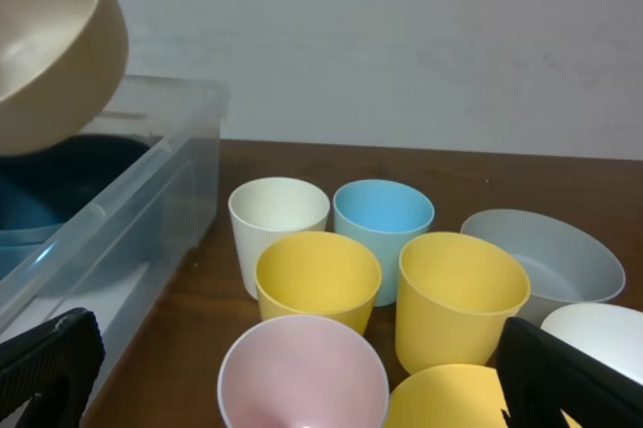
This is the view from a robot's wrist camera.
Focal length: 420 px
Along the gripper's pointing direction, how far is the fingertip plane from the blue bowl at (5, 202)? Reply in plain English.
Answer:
The remaining forward travel before the fingers are even with the blue bowl at (5, 202) is 25.1 centimeters.
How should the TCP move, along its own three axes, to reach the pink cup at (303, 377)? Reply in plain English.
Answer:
Measured from the fingertips in the tool frame, the pink cup at (303, 377) lies 0.5 centimeters to the right, 11.6 centimeters down and 9.6 centimeters forward.
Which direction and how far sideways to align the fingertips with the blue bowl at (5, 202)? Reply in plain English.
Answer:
To line the gripper up with the blue bowl at (5, 202), it needs to move 25.3 centimeters to the left.
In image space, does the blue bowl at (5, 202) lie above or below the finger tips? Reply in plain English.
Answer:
In the photo, the blue bowl at (5, 202) is above the finger tips.
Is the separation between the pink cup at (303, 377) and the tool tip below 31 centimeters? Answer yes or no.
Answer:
Yes
